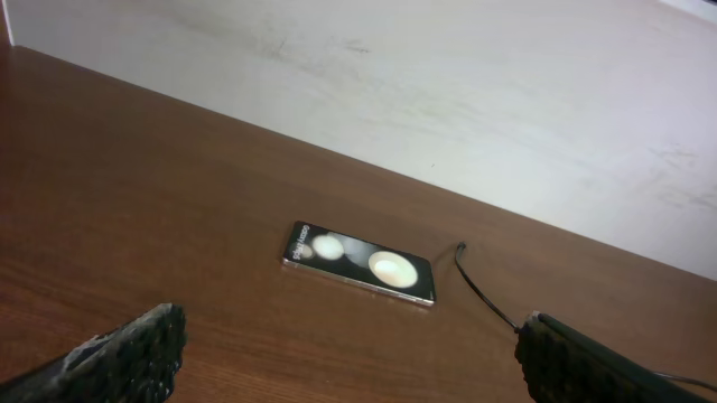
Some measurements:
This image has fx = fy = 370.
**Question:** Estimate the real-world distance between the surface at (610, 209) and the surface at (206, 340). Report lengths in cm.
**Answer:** The 3D distance between the surface at (610, 209) and the surface at (206, 340) comes to 69.0 cm.

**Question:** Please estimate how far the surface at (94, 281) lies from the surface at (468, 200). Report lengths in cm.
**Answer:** The surface at (468, 200) lies at a distance from the surface at (94, 281) of about 54.7 cm.

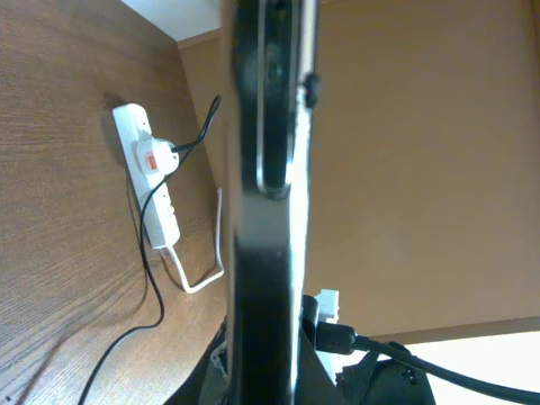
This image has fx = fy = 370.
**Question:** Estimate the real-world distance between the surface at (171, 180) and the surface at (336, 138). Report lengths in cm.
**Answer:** The 3D distance between the surface at (171, 180) and the surface at (336, 138) comes to 41.6 cm.

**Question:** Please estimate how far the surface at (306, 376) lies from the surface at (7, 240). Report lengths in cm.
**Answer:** The surface at (7, 240) lies at a distance from the surface at (306, 376) of about 31.5 cm.

